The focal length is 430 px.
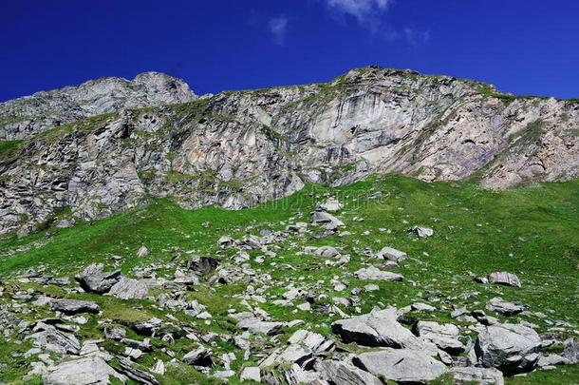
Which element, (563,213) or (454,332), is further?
(563,213)

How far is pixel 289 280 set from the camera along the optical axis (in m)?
42.5

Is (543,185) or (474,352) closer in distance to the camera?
(474,352)

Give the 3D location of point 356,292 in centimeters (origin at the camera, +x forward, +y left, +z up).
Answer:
(3775, -590, -879)

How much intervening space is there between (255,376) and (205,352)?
10.7 feet

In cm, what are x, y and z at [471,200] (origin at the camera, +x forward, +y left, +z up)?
(6900, -2929, -122)

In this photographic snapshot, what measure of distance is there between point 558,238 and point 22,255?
74.8 m

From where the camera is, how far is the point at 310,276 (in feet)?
142

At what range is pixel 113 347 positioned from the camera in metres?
21.5

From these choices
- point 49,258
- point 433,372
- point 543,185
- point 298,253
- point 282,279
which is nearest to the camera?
point 433,372

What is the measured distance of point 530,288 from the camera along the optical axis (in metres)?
38.5

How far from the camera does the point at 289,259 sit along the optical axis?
49.6 meters

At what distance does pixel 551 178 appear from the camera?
246 ft

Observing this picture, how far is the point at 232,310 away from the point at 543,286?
92.3ft

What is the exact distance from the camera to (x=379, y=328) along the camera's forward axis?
2628cm

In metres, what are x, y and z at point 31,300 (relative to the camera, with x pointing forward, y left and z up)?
(26.89, 16.19, -6.80)

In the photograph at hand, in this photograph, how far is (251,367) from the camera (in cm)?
2245

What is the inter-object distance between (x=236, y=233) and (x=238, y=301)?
93.0 ft

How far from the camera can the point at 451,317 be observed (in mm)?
31766

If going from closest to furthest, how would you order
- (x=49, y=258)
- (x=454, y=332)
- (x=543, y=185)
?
(x=454, y=332), (x=49, y=258), (x=543, y=185)

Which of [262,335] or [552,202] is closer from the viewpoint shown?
[262,335]

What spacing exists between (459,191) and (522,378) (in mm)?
55775

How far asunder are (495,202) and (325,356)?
171ft
